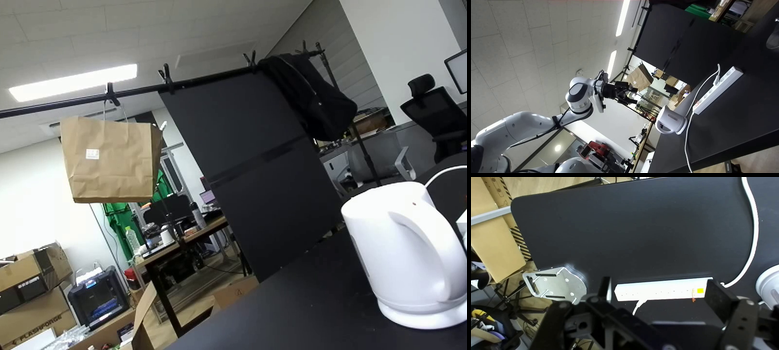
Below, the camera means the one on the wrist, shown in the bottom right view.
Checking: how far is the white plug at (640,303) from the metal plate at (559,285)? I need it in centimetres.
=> 33.9 centimetres
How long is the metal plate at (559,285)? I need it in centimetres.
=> 27.9 centimetres
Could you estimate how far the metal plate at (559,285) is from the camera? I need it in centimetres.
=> 71.5 centimetres
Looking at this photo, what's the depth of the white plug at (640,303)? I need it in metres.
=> 0.602 metres
